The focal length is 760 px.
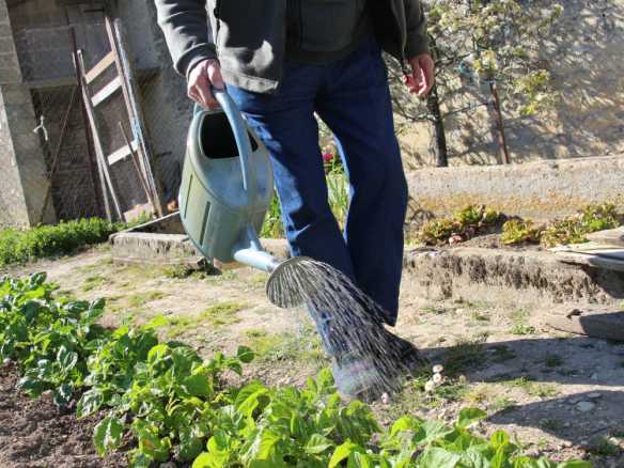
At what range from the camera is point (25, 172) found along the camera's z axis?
11.2 metres

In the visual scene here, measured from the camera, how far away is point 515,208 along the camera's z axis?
12.8 ft

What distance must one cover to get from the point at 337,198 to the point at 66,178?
29.3 ft

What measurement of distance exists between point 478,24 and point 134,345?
3710 mm

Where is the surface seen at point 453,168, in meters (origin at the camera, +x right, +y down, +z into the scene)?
(0.79, -0.37, 4.21)

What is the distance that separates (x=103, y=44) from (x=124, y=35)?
18.5 ft

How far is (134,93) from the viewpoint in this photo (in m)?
6.76

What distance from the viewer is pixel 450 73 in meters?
5.96

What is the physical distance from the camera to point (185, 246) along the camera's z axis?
15.9 ft

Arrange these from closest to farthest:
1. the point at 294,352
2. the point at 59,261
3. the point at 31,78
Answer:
the point at 294,352 < the point at 59,261 < the point at 31,78

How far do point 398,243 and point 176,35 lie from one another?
93 cm

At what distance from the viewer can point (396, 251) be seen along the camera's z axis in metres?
2.41

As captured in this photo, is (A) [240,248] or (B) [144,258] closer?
(A) [240,248]

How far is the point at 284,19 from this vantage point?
2.11 m

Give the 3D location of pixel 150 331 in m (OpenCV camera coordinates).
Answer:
(-0.52, 0.31, 2.42)

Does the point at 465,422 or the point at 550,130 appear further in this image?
the point at 550,130

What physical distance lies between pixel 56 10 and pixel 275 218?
9388mm

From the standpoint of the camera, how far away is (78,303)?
9.65 ft

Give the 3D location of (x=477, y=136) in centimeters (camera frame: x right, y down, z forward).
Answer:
(130, -77, 593)

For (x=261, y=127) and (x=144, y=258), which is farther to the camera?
(x=144, y=258)

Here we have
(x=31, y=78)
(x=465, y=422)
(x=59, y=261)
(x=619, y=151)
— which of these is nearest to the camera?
(x=465, y=422)

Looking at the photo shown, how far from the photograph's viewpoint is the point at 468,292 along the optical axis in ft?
10.3

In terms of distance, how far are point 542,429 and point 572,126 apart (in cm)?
389
